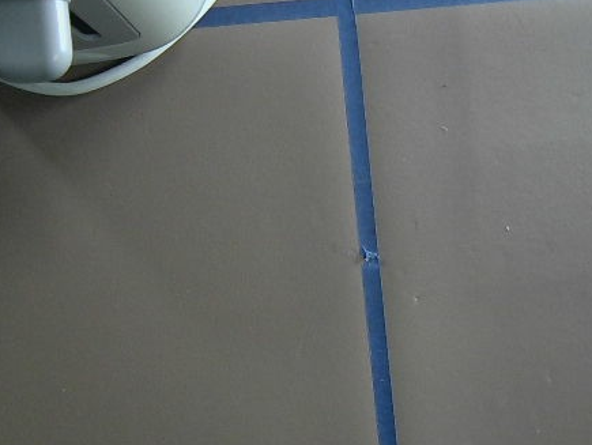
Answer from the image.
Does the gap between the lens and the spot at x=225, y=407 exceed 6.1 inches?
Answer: Yes
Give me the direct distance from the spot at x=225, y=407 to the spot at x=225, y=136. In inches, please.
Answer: 5.7 inches
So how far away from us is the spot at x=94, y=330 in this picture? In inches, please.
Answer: 13.5 inches
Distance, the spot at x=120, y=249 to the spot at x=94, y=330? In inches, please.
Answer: 1.8 inches
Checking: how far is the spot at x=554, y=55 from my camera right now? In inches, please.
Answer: 13.2 inches
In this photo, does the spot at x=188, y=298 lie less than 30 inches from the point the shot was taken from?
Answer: Yes
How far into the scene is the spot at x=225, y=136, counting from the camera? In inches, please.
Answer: 13.4 inches
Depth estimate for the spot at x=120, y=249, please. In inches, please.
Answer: 13.4 inches
